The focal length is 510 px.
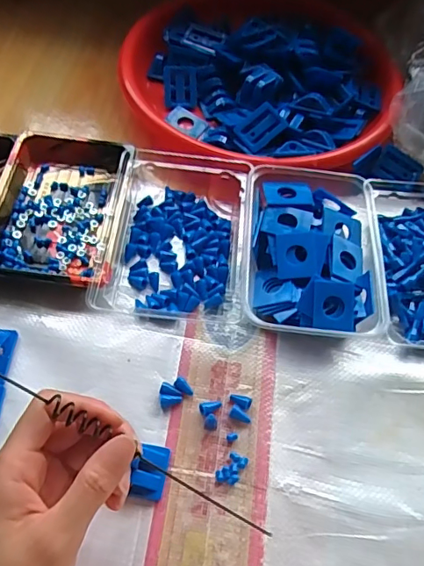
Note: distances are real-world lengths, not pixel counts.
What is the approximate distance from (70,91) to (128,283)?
0.872 ft

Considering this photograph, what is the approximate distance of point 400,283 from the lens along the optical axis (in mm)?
428

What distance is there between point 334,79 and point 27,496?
485 millimetres

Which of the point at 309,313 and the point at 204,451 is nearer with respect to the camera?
the point at 204,451

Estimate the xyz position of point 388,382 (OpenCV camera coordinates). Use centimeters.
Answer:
(13.8, 7.8, 39.6)

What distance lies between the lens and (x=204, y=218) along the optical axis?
1.540 ft

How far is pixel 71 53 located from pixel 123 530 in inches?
20.69

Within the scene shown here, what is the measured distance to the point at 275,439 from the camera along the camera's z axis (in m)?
0.37

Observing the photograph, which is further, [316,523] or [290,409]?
[290,409]

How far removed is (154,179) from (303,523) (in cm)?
32.8

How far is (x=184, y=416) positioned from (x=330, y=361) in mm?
125

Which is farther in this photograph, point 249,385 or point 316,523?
point 249,385

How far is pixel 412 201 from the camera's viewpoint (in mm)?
501

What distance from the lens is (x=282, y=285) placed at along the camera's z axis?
418mm

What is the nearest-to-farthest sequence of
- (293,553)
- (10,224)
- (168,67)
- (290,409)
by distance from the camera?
(293,553)
(290,409)
(10,224)
(168,67)

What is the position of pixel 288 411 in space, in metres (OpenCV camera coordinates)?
(0.057, 0.096, 0.378)

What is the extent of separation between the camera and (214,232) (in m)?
0.46

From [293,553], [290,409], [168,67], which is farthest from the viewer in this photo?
[168,67]

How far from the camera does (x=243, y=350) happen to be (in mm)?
404

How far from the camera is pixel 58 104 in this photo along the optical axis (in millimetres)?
555

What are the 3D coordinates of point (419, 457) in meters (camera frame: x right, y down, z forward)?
(0.150, 0.127, 0.366)

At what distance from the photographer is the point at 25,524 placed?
0.814 ft

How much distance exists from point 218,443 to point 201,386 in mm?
44
